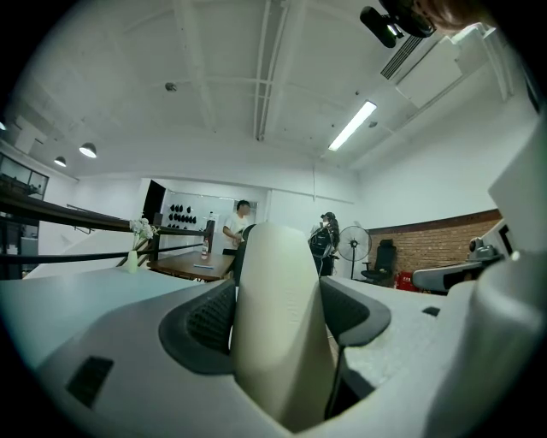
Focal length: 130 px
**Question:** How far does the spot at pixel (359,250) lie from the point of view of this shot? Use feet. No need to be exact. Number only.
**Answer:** 8

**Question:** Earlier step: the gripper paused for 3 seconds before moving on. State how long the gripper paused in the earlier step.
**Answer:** 3 seconds

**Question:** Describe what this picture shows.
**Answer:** A wide-angle view from a robot or gripper camera shows a white-ceilinged room with a person standing near a wooden table, a fan, a chair and a patch of brick wall in the background.

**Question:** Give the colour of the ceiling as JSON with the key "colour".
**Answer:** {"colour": "white"}

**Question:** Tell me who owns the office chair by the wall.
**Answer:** I can't tell from the photo who owns the office chair.

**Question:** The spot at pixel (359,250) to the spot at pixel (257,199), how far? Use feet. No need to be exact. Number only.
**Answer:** 11

